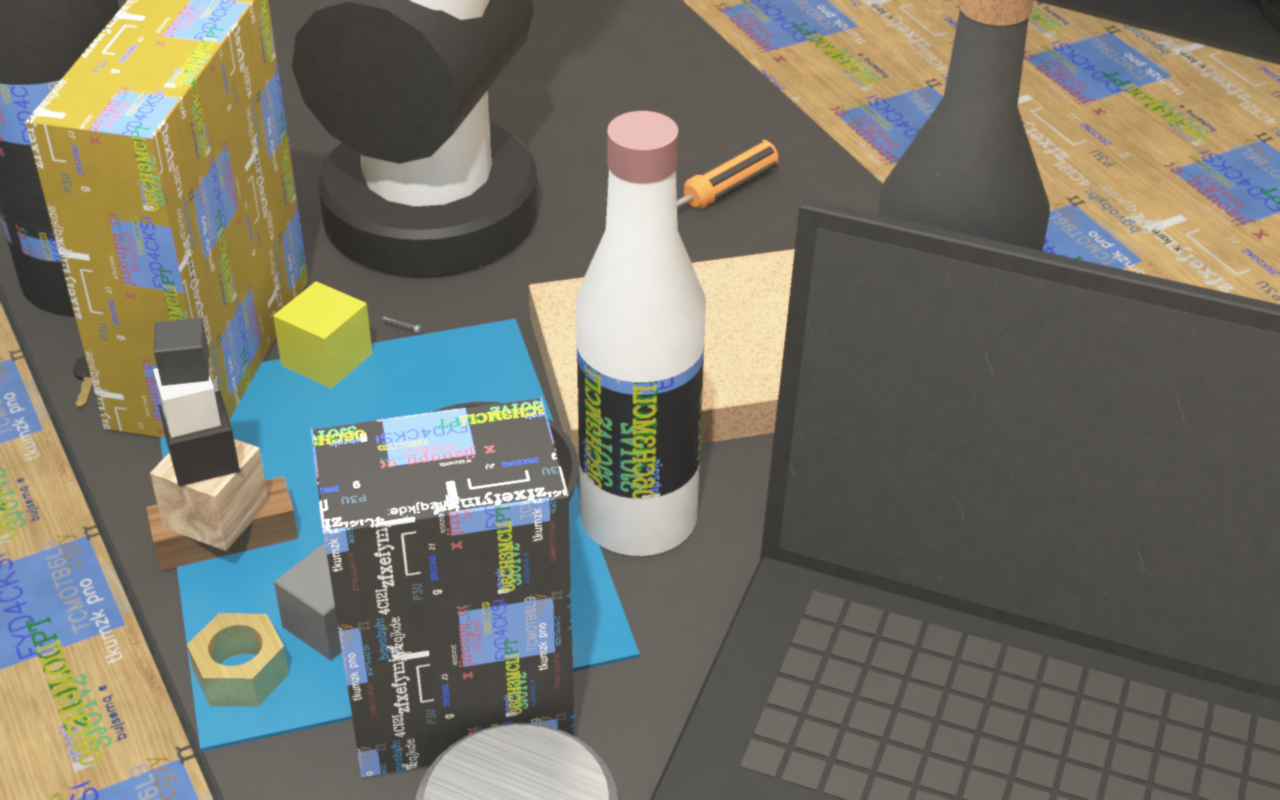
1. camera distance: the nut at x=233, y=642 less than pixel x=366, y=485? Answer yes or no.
no
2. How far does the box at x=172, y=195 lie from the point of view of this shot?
85.7 cm
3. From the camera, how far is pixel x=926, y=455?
81.7 cm
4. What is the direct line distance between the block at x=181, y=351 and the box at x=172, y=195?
8.9 cm
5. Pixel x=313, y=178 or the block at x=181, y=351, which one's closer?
the block at x=181, y=351
